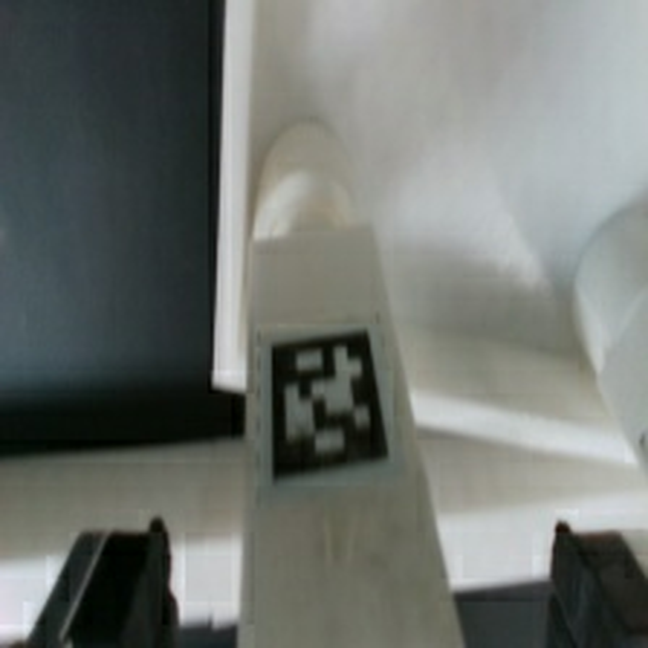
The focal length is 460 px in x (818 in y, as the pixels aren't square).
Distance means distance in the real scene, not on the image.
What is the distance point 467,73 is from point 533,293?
0.178ft

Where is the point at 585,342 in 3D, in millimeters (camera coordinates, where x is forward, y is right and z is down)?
(163, 91, 5)

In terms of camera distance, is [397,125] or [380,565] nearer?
[380,565]

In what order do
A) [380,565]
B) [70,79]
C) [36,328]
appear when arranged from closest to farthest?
[380,565]
[70,79]
[36,328]

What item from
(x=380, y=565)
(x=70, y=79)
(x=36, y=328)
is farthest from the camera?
(x=36, y=328)

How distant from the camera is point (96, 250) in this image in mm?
154

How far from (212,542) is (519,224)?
0.398ft

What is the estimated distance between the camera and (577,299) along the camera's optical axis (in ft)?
0.544

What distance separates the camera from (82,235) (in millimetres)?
152

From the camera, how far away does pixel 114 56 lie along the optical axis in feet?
0.449

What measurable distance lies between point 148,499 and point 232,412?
0.034 meters

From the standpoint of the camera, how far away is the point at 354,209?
12.7 cm

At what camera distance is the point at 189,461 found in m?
0.172

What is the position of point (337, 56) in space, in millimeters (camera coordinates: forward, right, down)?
(137, 3, -44)

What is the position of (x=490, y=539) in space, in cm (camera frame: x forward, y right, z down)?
(16.3, 5.8, 4.4)

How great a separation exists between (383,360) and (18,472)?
15.3 cm

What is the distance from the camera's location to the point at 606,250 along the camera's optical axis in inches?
6.28

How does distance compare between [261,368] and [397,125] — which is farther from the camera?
[397,125]

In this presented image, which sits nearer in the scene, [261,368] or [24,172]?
[261,368]

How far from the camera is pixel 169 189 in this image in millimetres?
149

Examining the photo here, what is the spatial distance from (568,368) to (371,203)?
8.0cm

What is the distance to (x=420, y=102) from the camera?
143mm

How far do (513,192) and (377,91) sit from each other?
51mm
